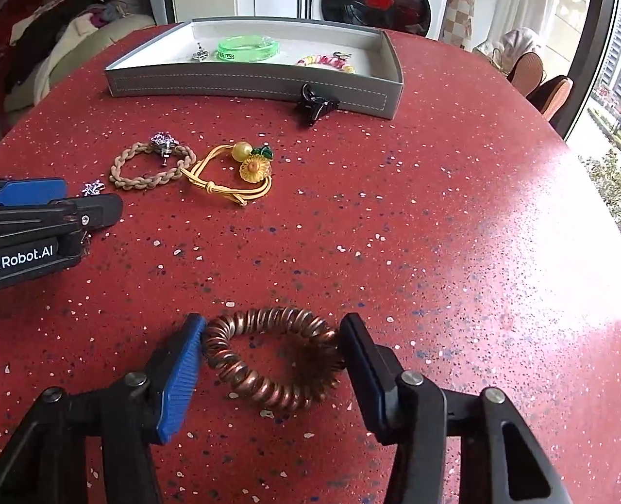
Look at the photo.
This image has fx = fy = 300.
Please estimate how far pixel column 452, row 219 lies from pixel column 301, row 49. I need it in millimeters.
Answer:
288 mm
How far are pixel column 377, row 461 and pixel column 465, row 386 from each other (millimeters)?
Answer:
54 mm
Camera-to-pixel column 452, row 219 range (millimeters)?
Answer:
175 mm
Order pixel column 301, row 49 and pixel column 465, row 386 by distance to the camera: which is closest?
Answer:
pixel column 465, row 386
